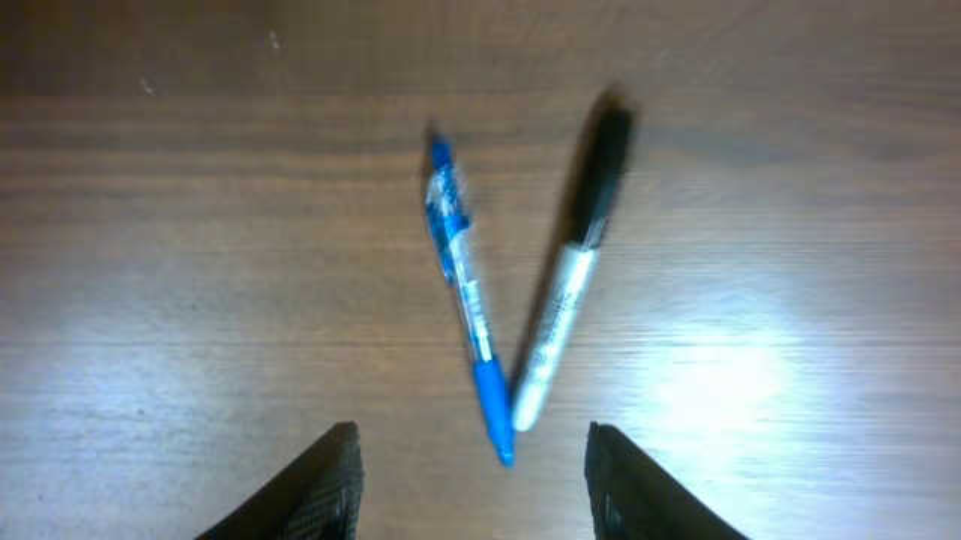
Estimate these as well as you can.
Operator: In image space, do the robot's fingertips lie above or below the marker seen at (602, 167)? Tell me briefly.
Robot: In the camera image, the robot's fingertips are below the marker seen at (602, 167).
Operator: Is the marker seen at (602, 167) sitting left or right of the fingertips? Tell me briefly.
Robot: Going by the photo, right.
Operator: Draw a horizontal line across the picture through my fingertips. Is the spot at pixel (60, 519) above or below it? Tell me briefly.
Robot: In the picture, the spot at pixel (60, 519) is below the fingertips.
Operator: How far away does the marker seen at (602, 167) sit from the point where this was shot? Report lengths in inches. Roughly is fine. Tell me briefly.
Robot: About 7 inches from the camera.
